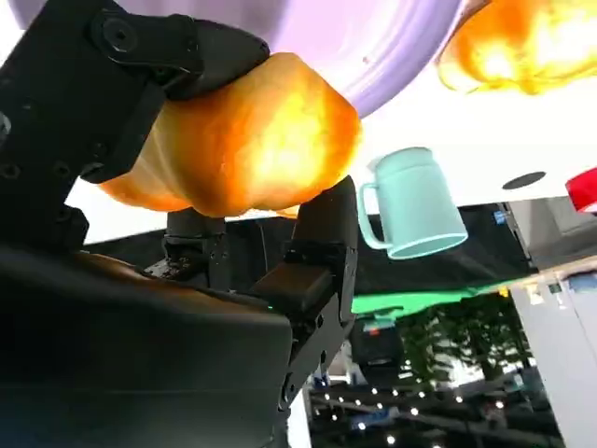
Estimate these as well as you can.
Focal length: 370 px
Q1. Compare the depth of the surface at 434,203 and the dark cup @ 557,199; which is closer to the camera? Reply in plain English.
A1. I don't see the dark cup anywhere in the frame.

Q2. Length of the straight line joining the surface at 462,320 and the plate @ 373,48? Reply in plain English.
A2. A string stretched from the surface at 462,320 to the plate @ 373,48 would measure 406.7cm.

